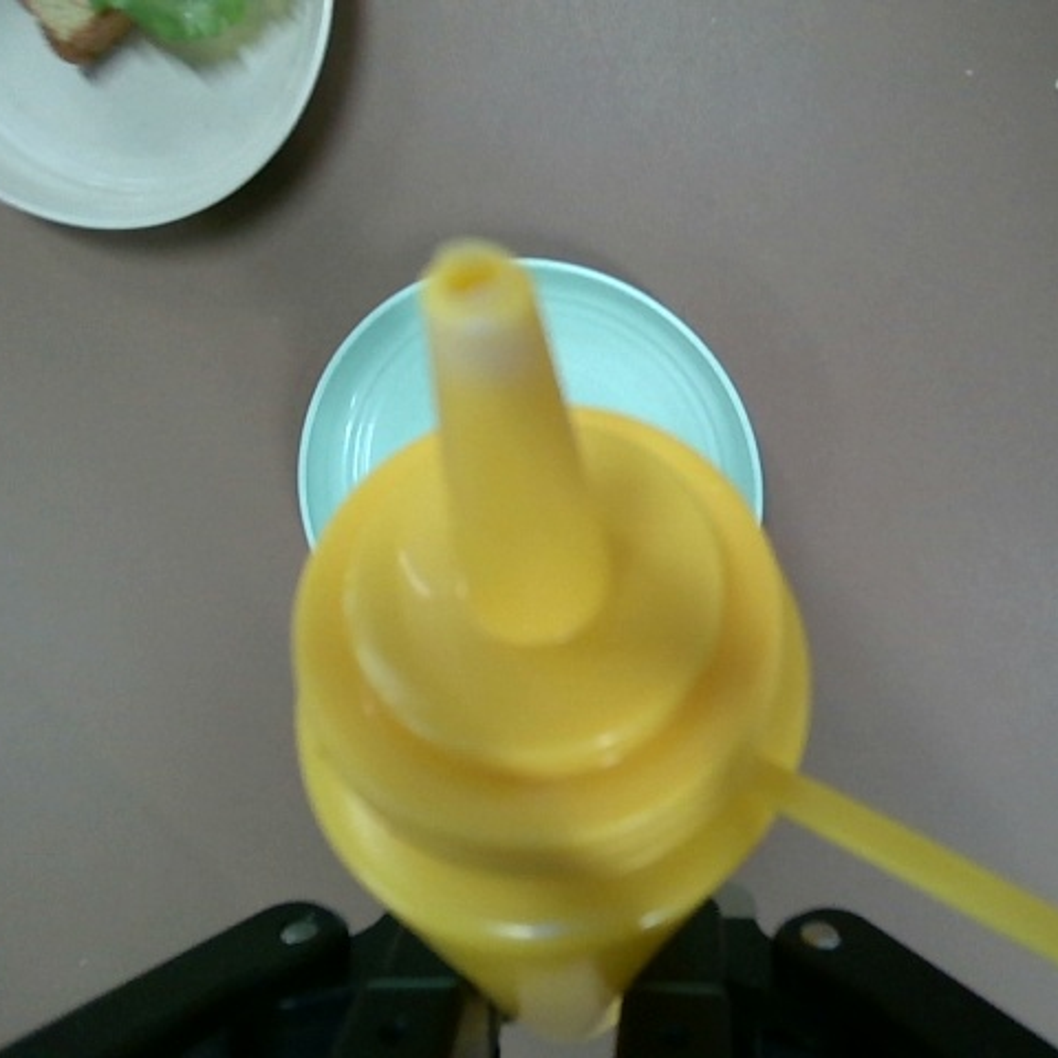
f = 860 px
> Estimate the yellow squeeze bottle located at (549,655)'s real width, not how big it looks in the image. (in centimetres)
7.1 cm.
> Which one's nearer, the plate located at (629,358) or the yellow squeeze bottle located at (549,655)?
The yellow squeeze bottle.
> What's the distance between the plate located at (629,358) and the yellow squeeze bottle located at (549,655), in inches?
10.9 in.
